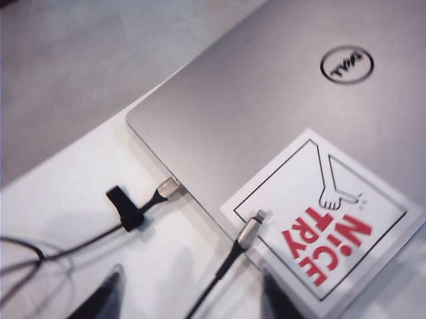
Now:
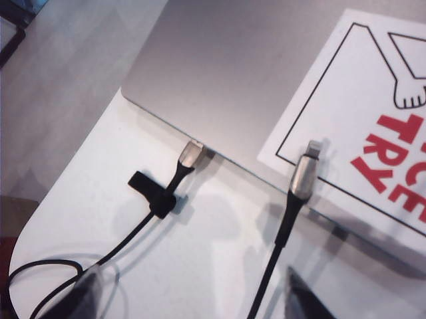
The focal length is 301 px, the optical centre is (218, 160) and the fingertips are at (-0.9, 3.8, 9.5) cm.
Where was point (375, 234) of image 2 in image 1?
[284, 286]
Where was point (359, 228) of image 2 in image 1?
[275, 279]
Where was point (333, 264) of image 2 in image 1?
[251, 302]
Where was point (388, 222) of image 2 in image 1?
[295, 280]
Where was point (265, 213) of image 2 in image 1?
[212, 250]
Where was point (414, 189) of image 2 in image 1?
[316, 262]
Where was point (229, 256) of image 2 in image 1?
[175, 277]
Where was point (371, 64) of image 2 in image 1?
[312, 171]
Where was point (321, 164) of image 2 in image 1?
[262, 227]
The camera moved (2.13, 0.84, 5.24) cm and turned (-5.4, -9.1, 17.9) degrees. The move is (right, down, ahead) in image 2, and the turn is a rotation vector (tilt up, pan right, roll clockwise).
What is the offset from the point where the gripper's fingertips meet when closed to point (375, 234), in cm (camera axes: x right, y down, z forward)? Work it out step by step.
Match in image 1: (284, 286)
Lens distortion: small
With the camera's turn undone = (284, 286) rotated by (5.4, 9.1, -17.9) degrees = (366, 226)
Disparity in x = 366 - 375 = -9 px, too small to triangulate
Depth by eye ~ 12.6 cm
Right of the camera = (x - centre x) * depth / focal length = (375 - 218) * 12.6 / 301 = 6.6 cm
Down from the camera = (y - centre y) * depth / focal length = (234 - 160) * 12.6 / 301 = 3.1 cm
Offset = (right, down, depth) - fingertips = (6.6, 3.1, 12.6) - (-0.9, 3.8, 9.5) = (7.5, -0.7, 3.1) cm
Is that point where the fingertips would close? no
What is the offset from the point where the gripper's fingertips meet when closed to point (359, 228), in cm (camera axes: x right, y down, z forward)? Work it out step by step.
Match in image 1: (275, 279)
Lens distortion: small
With the camera's turn undone = (275, 279) rotated by (5.4, 9.1, -17.9) degrees = (354, 222)
Disparity in y = 222 - 228 = -6 px, too small to triangulate
Depth by eye ~ 13.0 cm
Right of the camera = (x - centre x) * depth / focal length = (359 - 218) * 13.0 / 301 = 6.1 cm
Down from the camera = (y - centre y) * depth / focal length = (228 - 160) * 13.0 / 301 = 2.9 cm
Offset = (right, down, depth) - fingertips = (6.1, 2.9, 13.0) - (-0.9, 3.8, 9.5) = (7.0, -0.9, 3.5) cm
Is that point where the fingertips would close? no
